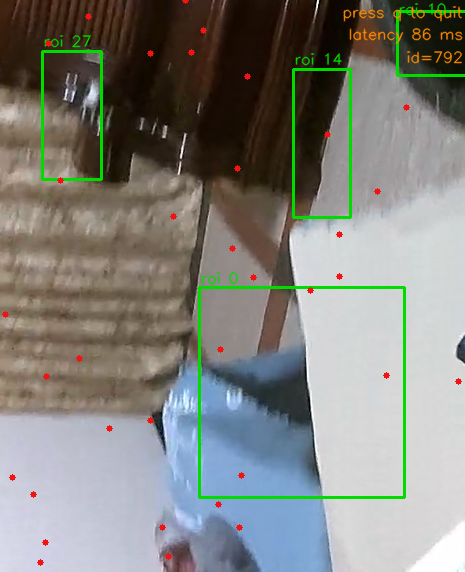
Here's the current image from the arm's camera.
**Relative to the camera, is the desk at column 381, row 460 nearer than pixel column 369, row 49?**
Yes.

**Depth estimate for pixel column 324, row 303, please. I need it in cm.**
46.8cm.

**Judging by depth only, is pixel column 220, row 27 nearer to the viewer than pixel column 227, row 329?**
Yes.

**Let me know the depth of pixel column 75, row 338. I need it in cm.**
229.7cm.

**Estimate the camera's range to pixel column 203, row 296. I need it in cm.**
223.6cm.

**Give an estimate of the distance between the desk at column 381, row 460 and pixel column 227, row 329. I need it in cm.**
161.6cm.

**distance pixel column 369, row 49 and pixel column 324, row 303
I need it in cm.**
87.7cm.

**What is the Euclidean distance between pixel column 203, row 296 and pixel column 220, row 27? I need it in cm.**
132.6cm.

